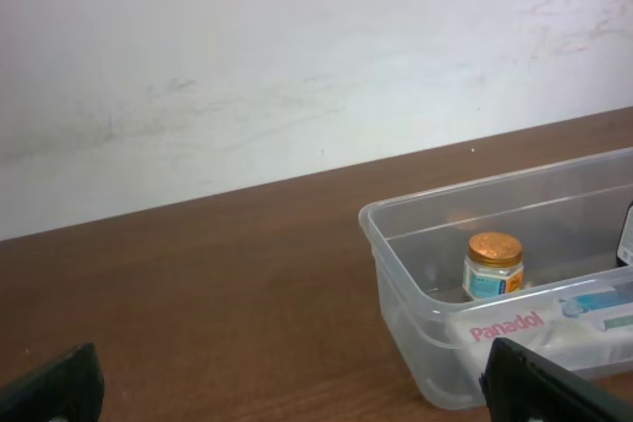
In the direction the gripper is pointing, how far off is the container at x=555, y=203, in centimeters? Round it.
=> The gripper's remaining advance to be level with the container at x=555, y=203 is 24 centimeters.
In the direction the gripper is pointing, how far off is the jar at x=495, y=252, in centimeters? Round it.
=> The gripper's remaining advance to be level with the jar at x=495, y=252 is 20 centimeters.
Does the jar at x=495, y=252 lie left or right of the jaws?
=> To line up with the jar at x=495, y=252, the gripper must shift right.
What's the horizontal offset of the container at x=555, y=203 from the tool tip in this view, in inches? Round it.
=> The off-center distance of the container at x=555, y=203 from the gripper centerline is 9 inches right.
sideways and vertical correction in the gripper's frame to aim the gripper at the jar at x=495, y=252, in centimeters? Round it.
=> To center the jar at x=495, y=252 on the tool axis, the gripper moves 16 centimeters right and 9 centimeters down.
